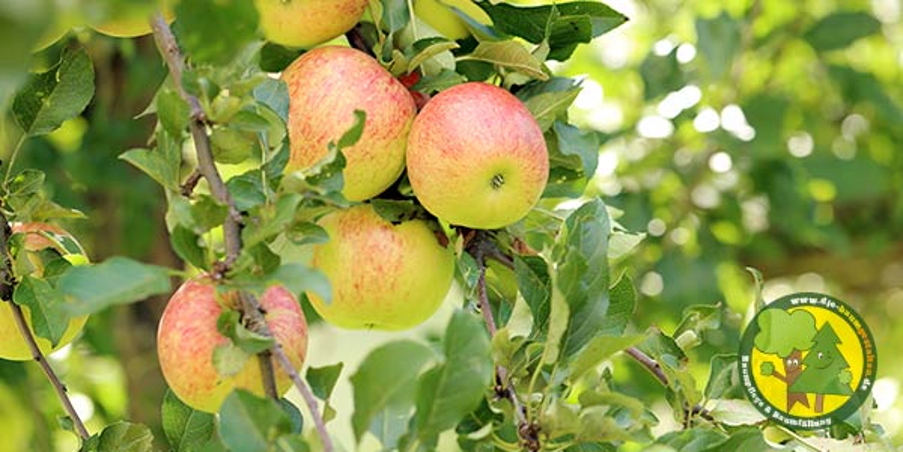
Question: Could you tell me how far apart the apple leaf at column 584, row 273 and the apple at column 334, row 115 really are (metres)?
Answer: 0.161 m

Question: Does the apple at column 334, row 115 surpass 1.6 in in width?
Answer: Yes

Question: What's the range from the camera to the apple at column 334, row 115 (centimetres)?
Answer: 95.6 cm

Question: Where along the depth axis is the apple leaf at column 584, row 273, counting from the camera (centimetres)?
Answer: 89.1 cm

